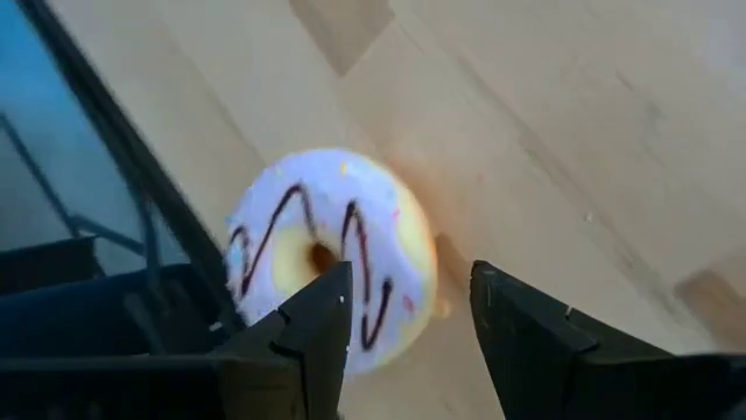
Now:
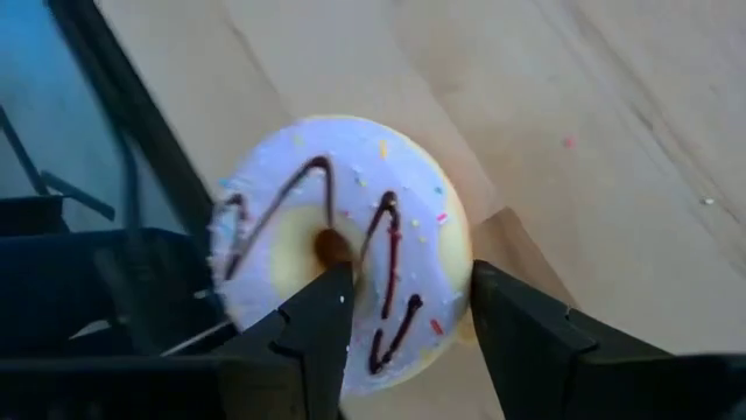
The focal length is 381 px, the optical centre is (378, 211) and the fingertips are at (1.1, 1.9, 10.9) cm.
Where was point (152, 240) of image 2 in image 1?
[168, 281]
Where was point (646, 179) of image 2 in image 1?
[541, 202]
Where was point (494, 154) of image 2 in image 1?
[427, 190]
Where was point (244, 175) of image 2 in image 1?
[242, 210]
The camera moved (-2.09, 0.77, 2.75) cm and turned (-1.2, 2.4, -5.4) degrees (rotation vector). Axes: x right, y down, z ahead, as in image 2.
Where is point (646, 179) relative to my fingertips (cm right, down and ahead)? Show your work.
Same point in image 1: (541, 202)
Lens distortion: small
Without the rotation = (541, 202) rotated by (1.2, -2.4, 5.4) degrees = (523, 209)
Shift in x = 523 - 646 = -123 px
Pixels from centre = 523 - 378 = 145 px
Depth = (focal length × move right - pixels from centre × move ahead) / shift = (381 × (-2.09) - 145 × 2.75) / (-123) = (-796.29 - 398.75) / (-123) = -1195.04 / (-123) = 9.7 cm
Right of the camera = (x - centre x) × depth / focal length = (646 - 378) × 9.7 / 381 = 6.8 cm
Down from the camera = (y - centre y) × depth / focal length = (179 - 211) × 9.7 / 381 = -0.8 cm
From the fingertips = (right, down, depth) - fingertips = (6.8, -0.8, 9.7) - (1.1, 1.9, 10.9) = (5.7, -2.7, -1.2) cm
Between the fingers? no
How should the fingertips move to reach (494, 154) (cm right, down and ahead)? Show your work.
Same point in image 1: (427, 190)
Lens distortion: small
Without the rotation = (427, 190) rotated by (1.2, -2.4, 5.4) degrees = (413, 186)
Shift in x = 413 - 494 = -81 px
Pixels from centre = 413 - 378 = 35 px
Depth = (focal length × move right - pixels from centre × move ahead) / shift = (381 × (-2.09) - 35 × 2.75) / (-81) = (-796.29 - 96.25) / (-81) = -892.54 / (-81) = 11.0 cm
Right of the camera = (x - centre x) × depth / focal length = (494 - 378) × 11.0 / 381 = 3.3 cm
Down from the camera = (y - centre y) × depth / focal length = (154 - 211) × 11.0 / 381 = -1.6 cm
From the fingertips = (right, down, depth) - fingertips = (3.3, -1.6, 11.0) - (1.1, 1.9, 10.9) = (2.2, -3.5, 0.1) cm
Between the fingers? no
